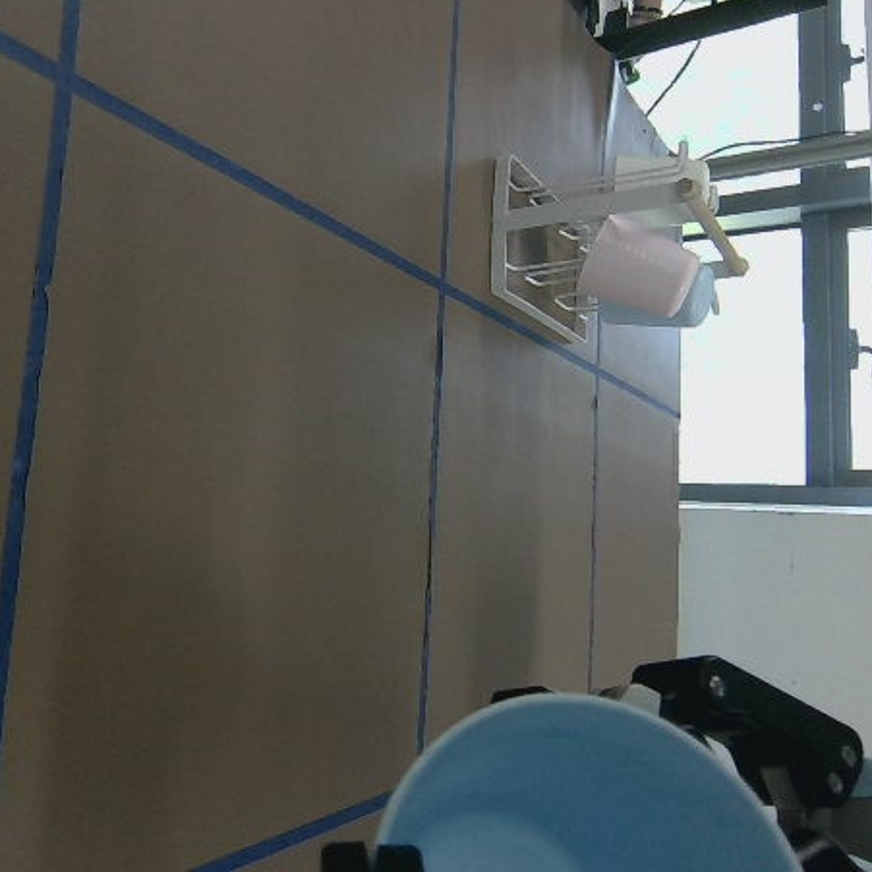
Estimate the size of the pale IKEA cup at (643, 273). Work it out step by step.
Physical span ≈ 8.9 cm
Edges: (590, 247), (685, 295)
Span in pixels = sqrt((685 - 590)^2 + (295 - 247)^2) = 106 px
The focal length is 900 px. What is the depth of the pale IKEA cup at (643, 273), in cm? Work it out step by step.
Depth = focal length * physical span / span in pixels = 900 * 8.9 / 106 = 75.6 cm
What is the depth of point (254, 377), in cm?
54.1
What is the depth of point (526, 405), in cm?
88.9
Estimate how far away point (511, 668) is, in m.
0.84
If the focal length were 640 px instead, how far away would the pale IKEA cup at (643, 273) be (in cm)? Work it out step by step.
Depth = focal length * physical span / span in pixels = 640 * 8.9 / 106 = 53.7 cm
